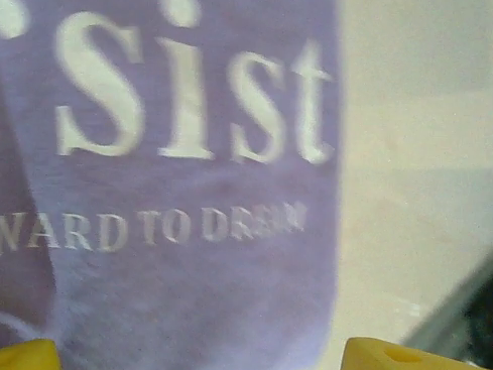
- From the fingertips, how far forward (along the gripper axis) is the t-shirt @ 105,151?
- I'd say 3 centimetres.
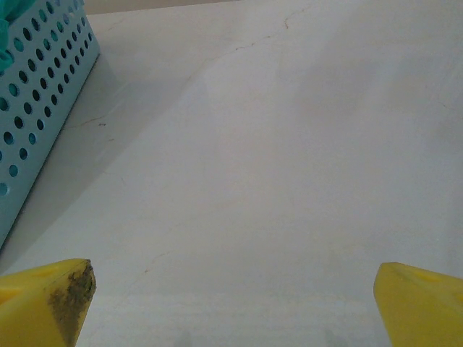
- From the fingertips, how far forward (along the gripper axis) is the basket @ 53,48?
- I'd say 18 centimetres.
